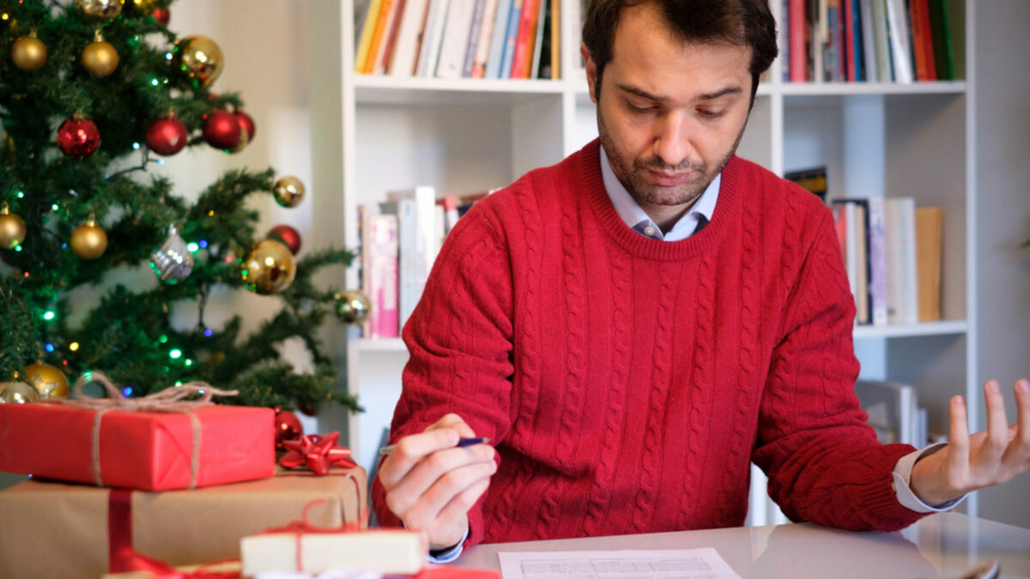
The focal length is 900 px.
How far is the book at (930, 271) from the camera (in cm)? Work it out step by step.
Endpoints: (928, 206), (928, 322)
Physical size ~ 26.3 cm
Size in the image = 322 - 206 = 116 px
Depth = focal length * physical size / size in the image = 900 * 26.3 / 116 = 204.1 cm
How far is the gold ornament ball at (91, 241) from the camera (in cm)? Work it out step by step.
Endpoints: (76, 227), (102, 254)
Physical size ~ 5.8 cm
Size in the image = sqrt((102 - 76)**2 + (254 - 227)**2) = 37 px
Depth = focal length * physical size / size in the image = 900 * 5.8 / 37 = 141.1 cm
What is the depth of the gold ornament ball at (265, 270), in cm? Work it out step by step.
Endpoints: (269, 239), (269, 295)
Physical size ~ 9.7 cm
Size in the image = 295 - 239 = 56 px
Depth = focal length * physical size / size in the image = 900 * 9.7 / 56 = 155.9 cm
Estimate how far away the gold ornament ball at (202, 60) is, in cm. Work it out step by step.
Endpoints: (201, 35), (201, 86)
Physical size ~ 8.6 cm
Size in the image = 86 - 35 = 51 px
Depth = focal length * physical size / size in the image = 900 * 8.6 / 51 = 151.8 cm
